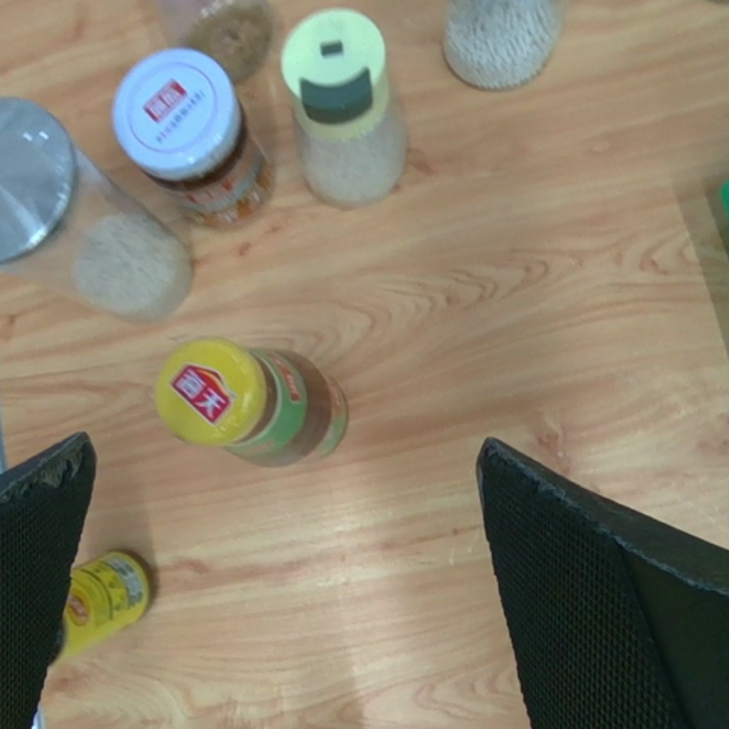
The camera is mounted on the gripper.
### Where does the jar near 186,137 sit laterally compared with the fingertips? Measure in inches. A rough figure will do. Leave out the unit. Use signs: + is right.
-2

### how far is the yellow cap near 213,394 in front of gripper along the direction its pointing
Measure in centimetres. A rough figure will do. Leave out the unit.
4

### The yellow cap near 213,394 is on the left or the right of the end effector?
left

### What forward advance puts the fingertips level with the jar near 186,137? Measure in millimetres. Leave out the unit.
200

